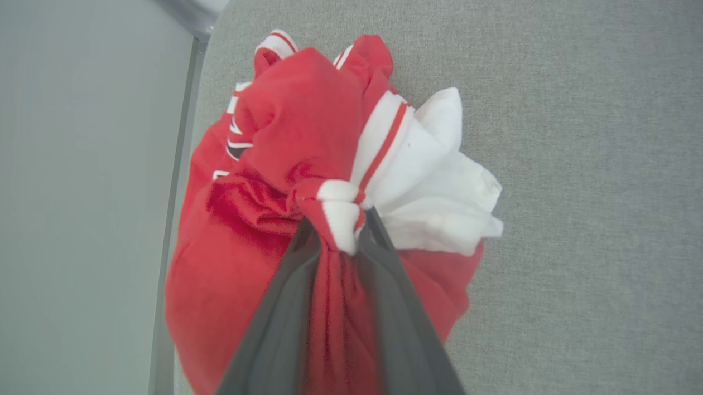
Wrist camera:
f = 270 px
The spot at (563, 315) has a depth from the camera of 18.3 cm.
The direct distance between the spot at (52, 267) and the spot at (201, 113) works out to 33.7 cm.
Measured from the camera, the closer of the spot at (514, 331) and the spot at (52, 267) is the spot at (514, 331).
Seen from the camera, the spot at (201, 113) lies at a depth of 25.1 cm.
Of the spot at (163, 53) and the spot at (477, 136), the shallower in depth is the spot at (477, 136).
Going straight from the spot at (563, 315) to the spot at (163, 53) covers 67.9 cm.
